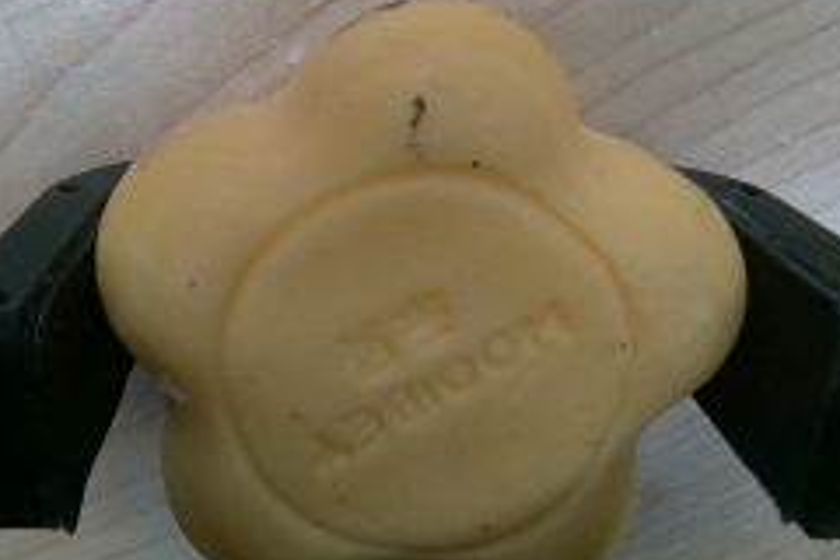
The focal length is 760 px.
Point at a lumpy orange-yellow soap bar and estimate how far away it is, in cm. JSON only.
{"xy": [425, 281], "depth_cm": 6.1}
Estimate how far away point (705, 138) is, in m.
0.098
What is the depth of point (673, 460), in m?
0.109
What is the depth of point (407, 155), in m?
0.060
